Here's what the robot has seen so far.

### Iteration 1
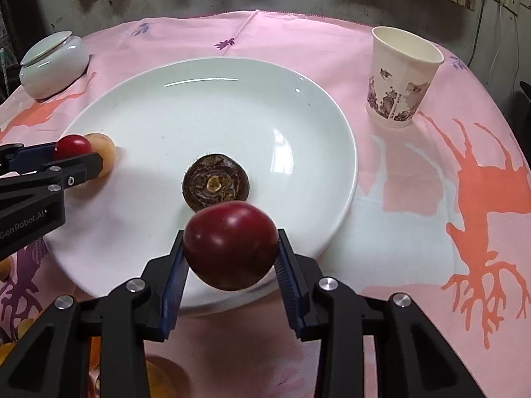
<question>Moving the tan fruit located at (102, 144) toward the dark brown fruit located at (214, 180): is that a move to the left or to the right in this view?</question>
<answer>Right</answer>

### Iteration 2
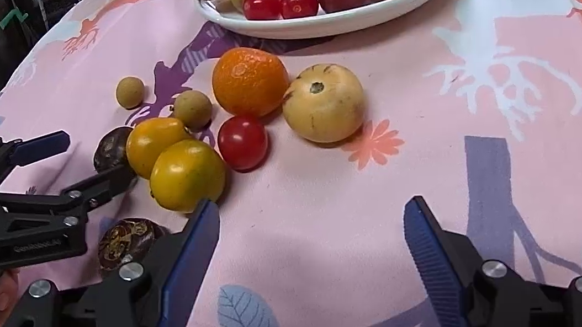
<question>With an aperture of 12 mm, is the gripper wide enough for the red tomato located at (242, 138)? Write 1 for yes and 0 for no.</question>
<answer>0</answer>
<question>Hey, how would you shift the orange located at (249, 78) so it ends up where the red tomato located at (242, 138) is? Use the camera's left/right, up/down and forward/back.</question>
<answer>Left: 2 mm; down: 33 mm; back: 8 mm</answer>
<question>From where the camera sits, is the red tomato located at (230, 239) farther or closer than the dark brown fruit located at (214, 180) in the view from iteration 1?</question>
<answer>Closer</answer>
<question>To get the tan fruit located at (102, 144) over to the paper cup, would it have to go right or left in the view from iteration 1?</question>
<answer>Right</answer>
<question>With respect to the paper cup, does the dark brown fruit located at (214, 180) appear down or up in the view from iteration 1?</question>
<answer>Down</answer>
